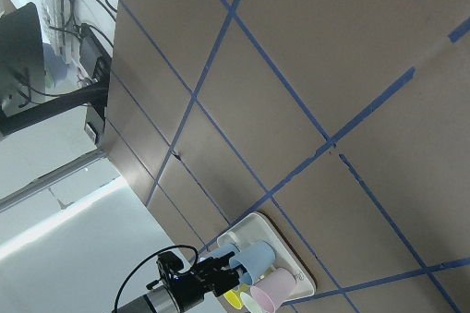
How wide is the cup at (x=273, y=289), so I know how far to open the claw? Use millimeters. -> 96 millimetres.
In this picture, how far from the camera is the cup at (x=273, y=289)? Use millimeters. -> 941 millimetres.
